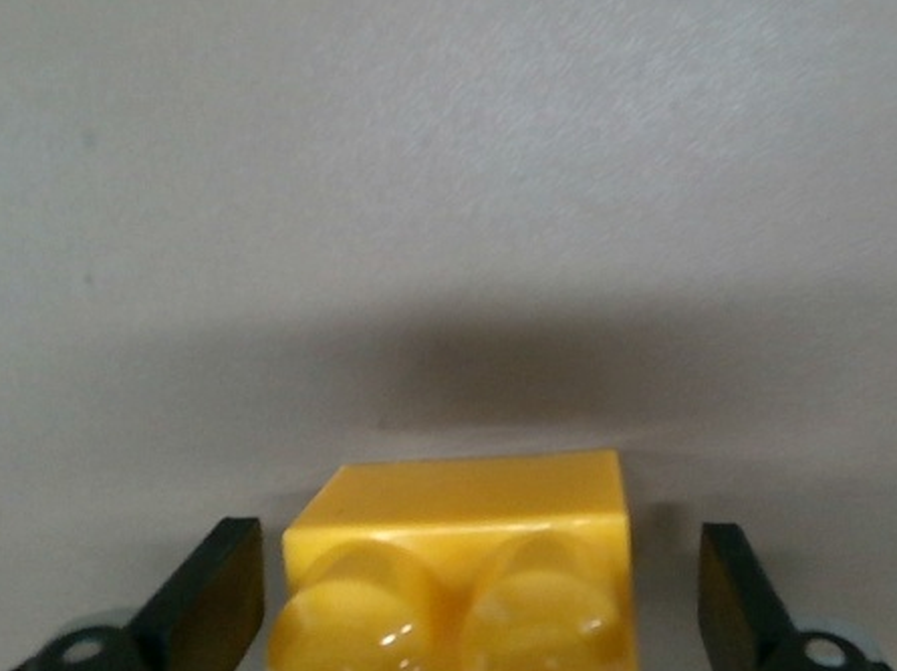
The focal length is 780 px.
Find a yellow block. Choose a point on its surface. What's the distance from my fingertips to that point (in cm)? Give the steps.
Where the fingertips would meet: pixel (483, 541), depth: about 16.4 cm
Yellow block: pixel (474, 575), depth: about 13.4 cm
Forward = object depth - fingertip depth = 13.4 - 16.4 = -3.0 cm
Right of the fingertips: about 0.0 cm
Down from the fingertips: about -0.6 cm
Straight-line distance = sqrt(forward^2 + right^2 + down^2) = sqrt((-3.0)^2 + 0.0^2 + (-0.6)^2) = 3.1 cm
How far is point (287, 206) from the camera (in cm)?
16.1
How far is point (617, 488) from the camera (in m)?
0.144
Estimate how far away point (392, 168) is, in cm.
16.0
